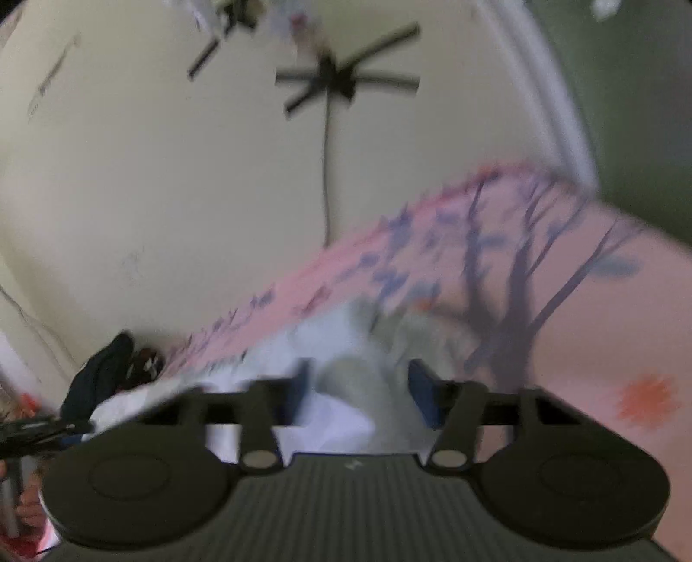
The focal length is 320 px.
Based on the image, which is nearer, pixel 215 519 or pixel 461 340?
pixel 215 519

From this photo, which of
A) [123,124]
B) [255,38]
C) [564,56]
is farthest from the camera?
[123,124]

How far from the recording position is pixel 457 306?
24.3cm

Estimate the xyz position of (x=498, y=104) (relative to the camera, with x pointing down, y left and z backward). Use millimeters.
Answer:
(-288, -227, -411)

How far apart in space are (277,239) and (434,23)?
0.449 meters

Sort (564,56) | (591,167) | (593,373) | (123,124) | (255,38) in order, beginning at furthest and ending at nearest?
(123,124), (255,38), (591,167), (564,56), (593,373)

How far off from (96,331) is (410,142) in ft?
2.908

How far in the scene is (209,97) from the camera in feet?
1.375

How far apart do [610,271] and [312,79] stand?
0.455m

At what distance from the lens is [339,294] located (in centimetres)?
39.8

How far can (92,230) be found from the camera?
524mm

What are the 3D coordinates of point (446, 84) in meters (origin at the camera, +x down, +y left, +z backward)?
(-0.309, -0.140, -0.405)

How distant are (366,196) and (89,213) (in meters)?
0.600

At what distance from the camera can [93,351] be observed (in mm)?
686

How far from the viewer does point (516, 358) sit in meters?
0.170

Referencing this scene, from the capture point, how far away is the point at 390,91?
416 mm

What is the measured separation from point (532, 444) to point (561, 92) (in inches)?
16.98

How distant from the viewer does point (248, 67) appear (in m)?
0.398

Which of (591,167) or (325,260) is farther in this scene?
(325,260)

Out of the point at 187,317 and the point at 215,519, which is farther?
the point at 187,317

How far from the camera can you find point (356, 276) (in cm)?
41.9

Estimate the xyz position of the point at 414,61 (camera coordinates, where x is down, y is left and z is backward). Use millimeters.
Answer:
(-340, -90, -392)

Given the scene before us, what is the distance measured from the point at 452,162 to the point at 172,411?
49.5cm
